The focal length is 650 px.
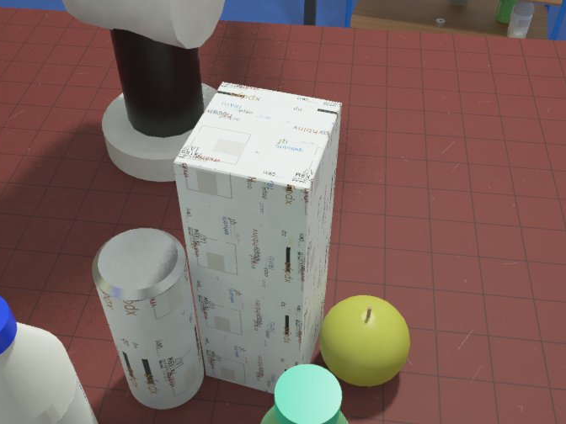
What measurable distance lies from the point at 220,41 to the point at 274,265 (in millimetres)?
481

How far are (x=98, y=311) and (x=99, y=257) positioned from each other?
0.150 metres

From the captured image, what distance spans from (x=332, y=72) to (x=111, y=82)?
24.3 cm

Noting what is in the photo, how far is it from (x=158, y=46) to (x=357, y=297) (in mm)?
257

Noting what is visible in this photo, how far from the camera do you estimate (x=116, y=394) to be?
456mm

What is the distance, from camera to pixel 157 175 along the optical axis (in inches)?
23.38

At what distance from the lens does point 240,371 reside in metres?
0.448

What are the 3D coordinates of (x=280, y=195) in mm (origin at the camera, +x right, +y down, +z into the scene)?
(-1, -8, 313)

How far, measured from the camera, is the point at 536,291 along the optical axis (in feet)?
1.708

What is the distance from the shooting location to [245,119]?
34.1cm

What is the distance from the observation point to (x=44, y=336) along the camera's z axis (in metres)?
0.338

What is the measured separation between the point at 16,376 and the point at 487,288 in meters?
0.359

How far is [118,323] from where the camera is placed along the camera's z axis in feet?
1.230

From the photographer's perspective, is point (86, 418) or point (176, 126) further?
point (176, 126)

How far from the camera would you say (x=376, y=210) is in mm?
581

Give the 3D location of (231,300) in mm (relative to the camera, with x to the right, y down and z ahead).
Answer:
(-31, 53, 390)

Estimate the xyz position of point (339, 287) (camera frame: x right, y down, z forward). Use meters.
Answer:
(0.045, 0.060, 0.522)

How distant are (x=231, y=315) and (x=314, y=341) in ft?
0.312

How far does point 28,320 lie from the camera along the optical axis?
49.9 centimetres
